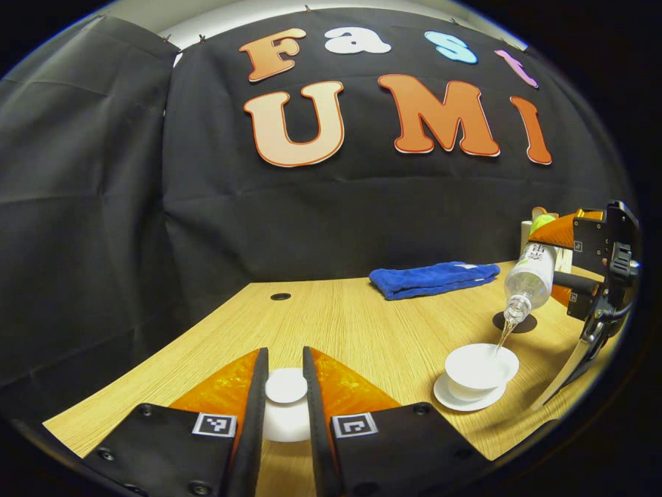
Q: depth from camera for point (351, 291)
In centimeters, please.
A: 64.5 centimeters
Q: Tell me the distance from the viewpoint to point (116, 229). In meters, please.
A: 0.403 meters
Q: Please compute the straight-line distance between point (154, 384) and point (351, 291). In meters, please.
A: 0.531 meters
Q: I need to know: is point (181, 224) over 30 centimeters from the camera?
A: Yes
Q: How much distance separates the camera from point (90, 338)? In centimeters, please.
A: 28.4 centimeters
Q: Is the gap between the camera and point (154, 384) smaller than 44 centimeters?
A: Yes
